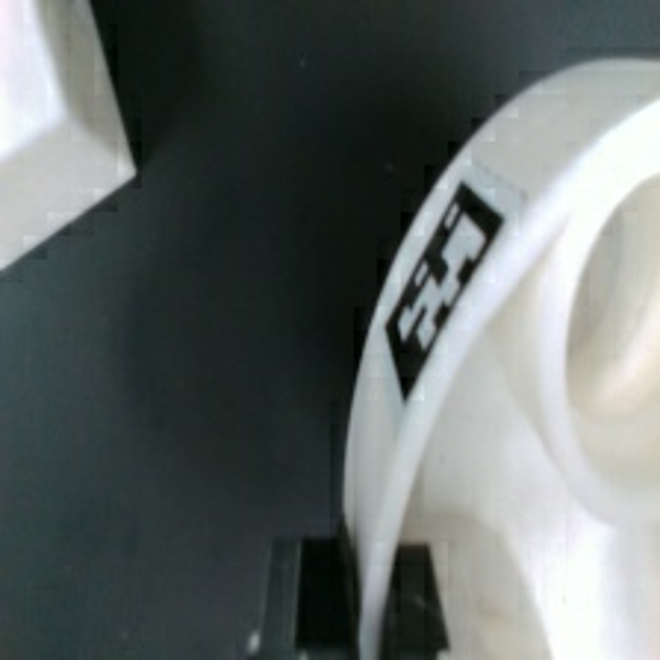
How far from the point at 145,396 is the point at 576,36? (Unit: mm) Leave out the unit. 132
The point at 511,92 to the point at 387,104, how far? (Unit: mm) Leave out the unit. 36
Let me know the depth of the point at 201,396. (Unit: mm) Leave out the unit. 128
Camera-to-point at 576,36 range? (Unit: mm) Leave out the unit. 131
From this vantage point, how far off is the point at 145,396? (Unit: mm) Leave out the unit. 126
what is distance of the point at 511,92 to the camera
(Unit: mm) Leave out the unit. 130
